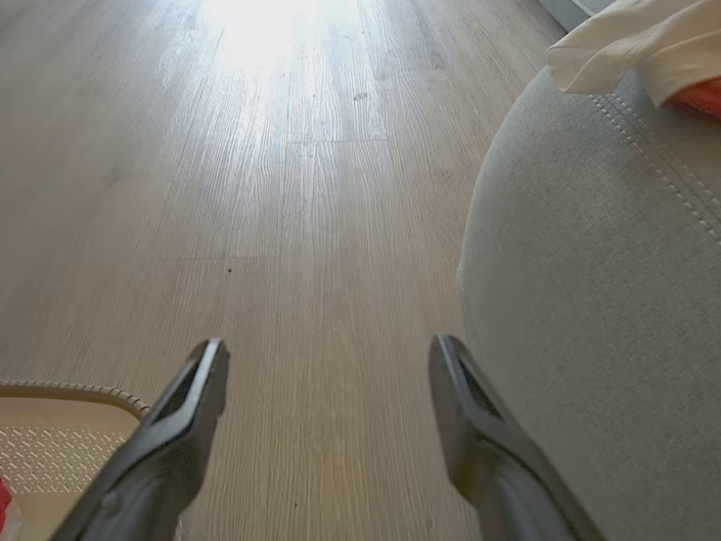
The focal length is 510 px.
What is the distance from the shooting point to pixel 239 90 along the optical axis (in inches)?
41.29

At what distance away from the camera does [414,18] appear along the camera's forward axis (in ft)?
4.346

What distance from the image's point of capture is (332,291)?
0.643 metres

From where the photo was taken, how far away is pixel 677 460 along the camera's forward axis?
20.0 centimetres

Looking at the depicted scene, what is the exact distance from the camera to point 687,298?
0.208 m

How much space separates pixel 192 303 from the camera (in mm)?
623

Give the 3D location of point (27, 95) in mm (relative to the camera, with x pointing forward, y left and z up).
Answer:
(1033, 724, 381)

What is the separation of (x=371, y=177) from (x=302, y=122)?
0.225 metres

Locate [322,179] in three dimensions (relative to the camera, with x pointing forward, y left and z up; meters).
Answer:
(0.818, 0.063, 0.148)

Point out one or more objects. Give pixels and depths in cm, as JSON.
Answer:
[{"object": "pale grey-brown wood-plank floor", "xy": [78, 158], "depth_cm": 86.0}]

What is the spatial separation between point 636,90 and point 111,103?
102.1 centimetres

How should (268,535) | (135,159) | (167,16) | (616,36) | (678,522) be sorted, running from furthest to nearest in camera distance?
(167,16) → (135,159) → (268,535) → (616,36) → (678,522)

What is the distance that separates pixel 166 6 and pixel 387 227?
116.8 cm

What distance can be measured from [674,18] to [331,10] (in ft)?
4.291

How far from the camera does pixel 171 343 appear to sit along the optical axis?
0.579 metres

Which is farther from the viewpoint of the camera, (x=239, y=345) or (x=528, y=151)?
(x=239, y=345)

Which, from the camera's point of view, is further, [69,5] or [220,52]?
[69,5]

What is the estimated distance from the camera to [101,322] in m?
0.598
